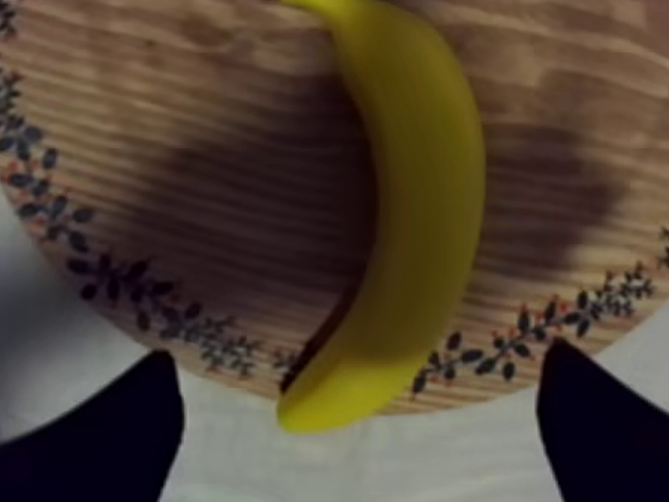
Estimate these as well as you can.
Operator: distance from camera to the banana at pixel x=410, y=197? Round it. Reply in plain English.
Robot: From the viewpoint of this photo, the banana at pixel x=410, y=197 is 6 inches away.
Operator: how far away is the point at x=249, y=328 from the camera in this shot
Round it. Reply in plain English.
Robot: As far as I can tell, the point at x=249, y=328 is 8 inches from the camera.
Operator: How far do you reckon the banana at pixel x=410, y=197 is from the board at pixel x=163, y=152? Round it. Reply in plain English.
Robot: The Euclidean distance from the banana at pixel x=410, y=197 to the board at pixel x=163, y=152 measures 3 inches.
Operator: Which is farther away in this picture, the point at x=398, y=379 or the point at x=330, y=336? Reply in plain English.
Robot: Comparing how far the point at x=398, y=379 and the point at x=330, y=336 are from the camera, the farther is the point at x=330, y=336.
